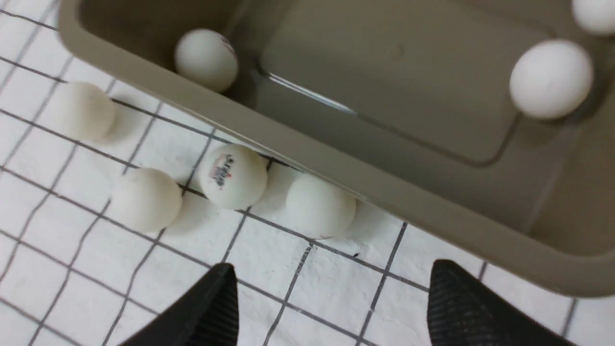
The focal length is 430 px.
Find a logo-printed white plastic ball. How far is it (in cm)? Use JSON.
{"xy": [233, 171], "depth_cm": 22.1}
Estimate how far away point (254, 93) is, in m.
0.267
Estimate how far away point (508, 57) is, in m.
0.242
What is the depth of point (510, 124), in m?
0.233
